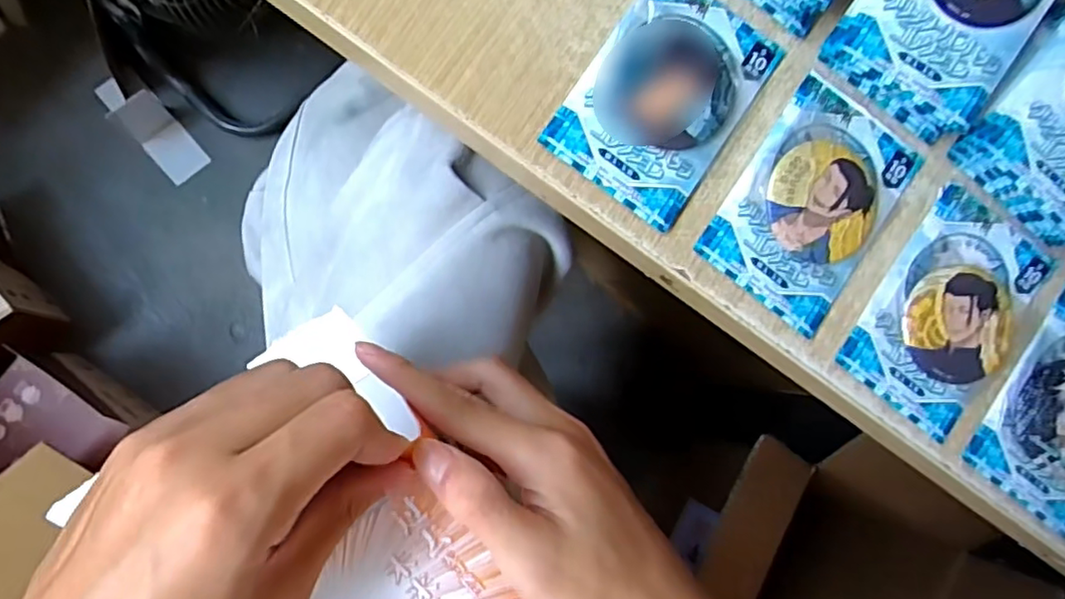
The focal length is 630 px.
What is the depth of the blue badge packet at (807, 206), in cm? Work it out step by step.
Opposite edges: (868, 113), (748, 294)
True size ≈ 9.8 cm
Size in the image = √((868 − 748)² + (294 − 113)²) = 217 px
Distance = focal length × true size / size in the image = 630 × 9.8 / 217 = 28.5 cm
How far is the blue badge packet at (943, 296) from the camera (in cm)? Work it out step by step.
Opposite edges: (1006, 220), (887, 406)
True size ≈ 10.4 cm
Size in the image = √((1006 − 887)² + (406 − 220)²) = 221 px
Distance = focal length × true size / size in the image = 630 × 10.4 / 221 = 29.6 cm
